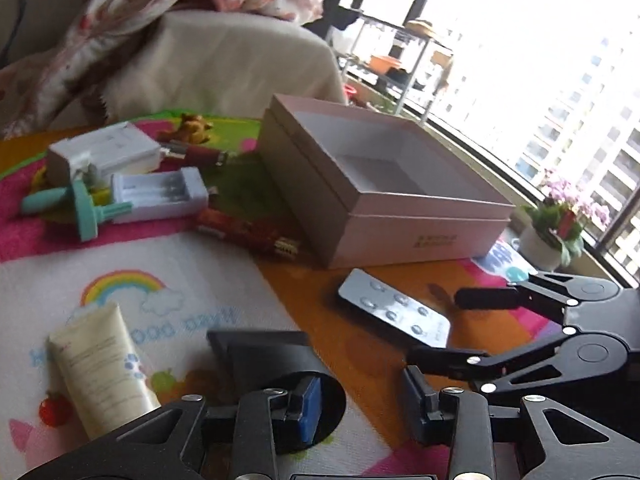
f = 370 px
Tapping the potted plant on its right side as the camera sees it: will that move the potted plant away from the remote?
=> no
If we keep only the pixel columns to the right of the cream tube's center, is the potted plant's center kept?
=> yes
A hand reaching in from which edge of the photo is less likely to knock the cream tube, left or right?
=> right
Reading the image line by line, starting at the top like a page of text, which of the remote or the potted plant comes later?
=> the remote
